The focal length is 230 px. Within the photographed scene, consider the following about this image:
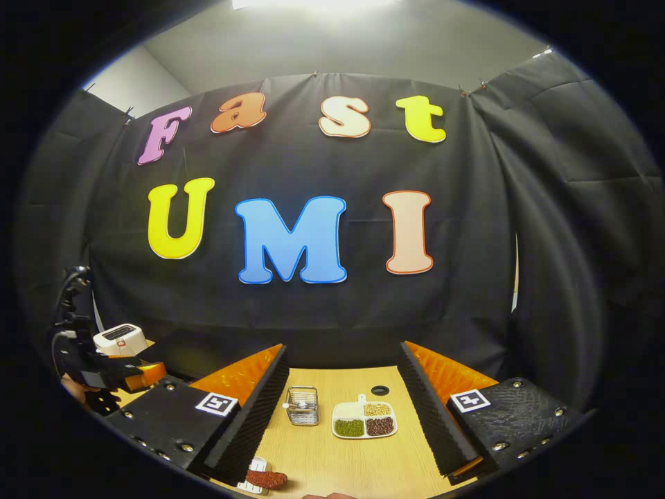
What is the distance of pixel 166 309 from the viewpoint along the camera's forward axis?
627 millimetres

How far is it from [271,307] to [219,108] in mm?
919

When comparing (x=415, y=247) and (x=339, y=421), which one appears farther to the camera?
(x=415, y=247)

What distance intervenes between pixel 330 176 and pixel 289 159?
0.503 feet

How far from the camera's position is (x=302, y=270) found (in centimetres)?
68.5

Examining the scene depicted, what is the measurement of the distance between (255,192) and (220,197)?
12.8cm

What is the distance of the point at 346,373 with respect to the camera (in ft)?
2.059

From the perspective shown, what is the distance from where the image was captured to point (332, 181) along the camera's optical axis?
686 millimetres

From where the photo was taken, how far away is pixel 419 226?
2.245 ft

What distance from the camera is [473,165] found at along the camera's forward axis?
0.638 meters

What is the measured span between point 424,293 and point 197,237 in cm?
79.6

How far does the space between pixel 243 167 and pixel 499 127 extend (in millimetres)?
959

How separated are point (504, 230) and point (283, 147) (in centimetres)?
82.4

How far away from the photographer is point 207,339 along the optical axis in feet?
2.184

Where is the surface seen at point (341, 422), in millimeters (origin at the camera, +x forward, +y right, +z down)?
(388, 17, 484)

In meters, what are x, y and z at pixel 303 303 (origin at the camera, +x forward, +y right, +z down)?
(0.685, -0.094, 0.193)

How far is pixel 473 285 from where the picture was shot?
63.8 cm

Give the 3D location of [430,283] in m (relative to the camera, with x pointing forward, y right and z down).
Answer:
(0.685, 0.328, 0.129)

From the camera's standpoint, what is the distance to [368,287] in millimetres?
687

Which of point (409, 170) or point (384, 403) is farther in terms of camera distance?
point (409, 170)

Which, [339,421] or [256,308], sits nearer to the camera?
[339,421]
